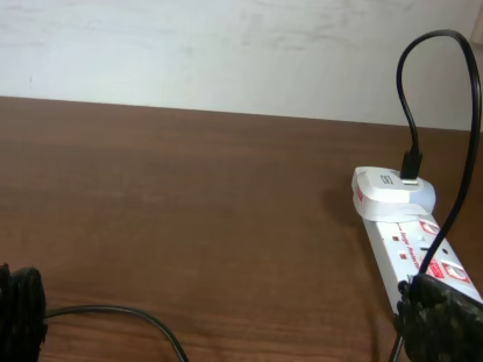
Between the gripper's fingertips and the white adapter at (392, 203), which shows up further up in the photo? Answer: the white adapter at (392, 203)
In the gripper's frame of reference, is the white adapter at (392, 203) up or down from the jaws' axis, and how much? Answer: down by 11.5 centimetres
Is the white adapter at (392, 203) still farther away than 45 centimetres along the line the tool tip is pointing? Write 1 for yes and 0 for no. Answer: 0
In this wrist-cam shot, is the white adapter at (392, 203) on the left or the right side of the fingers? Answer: right
